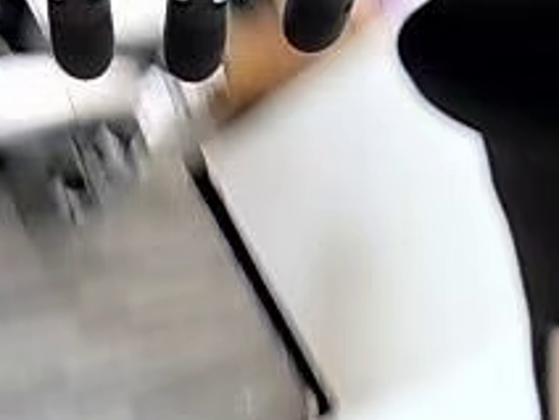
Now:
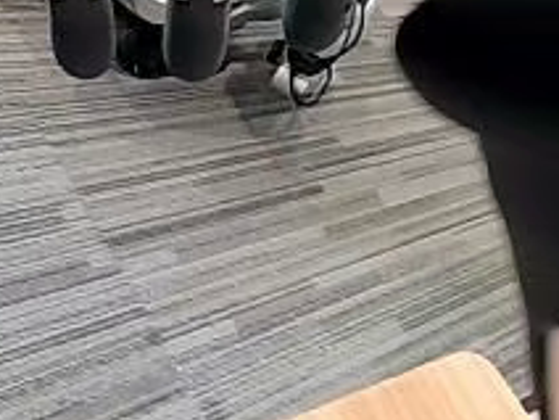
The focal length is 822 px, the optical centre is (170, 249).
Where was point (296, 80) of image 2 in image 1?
[70, 194]
